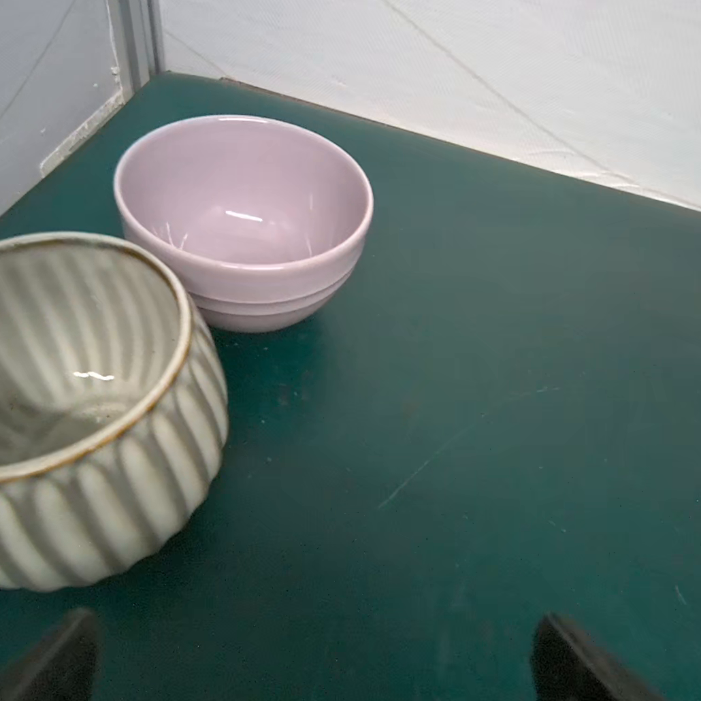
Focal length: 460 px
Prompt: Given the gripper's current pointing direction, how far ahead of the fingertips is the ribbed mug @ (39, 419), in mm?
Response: 87 mm more.

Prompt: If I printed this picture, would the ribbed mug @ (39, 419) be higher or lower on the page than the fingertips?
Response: In the picture, the ribbed mug @ (39, 419) appears higher than the fingertips.

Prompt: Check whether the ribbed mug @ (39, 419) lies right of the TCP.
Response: no

